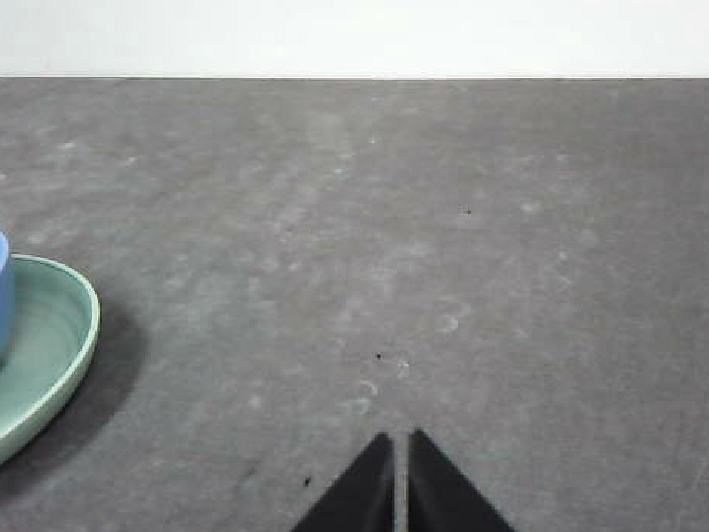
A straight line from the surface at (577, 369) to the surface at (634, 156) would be 25.5 cm long.
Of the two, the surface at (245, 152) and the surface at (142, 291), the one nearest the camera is the surface at (142, 291).
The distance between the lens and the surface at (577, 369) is 31.0 cm.
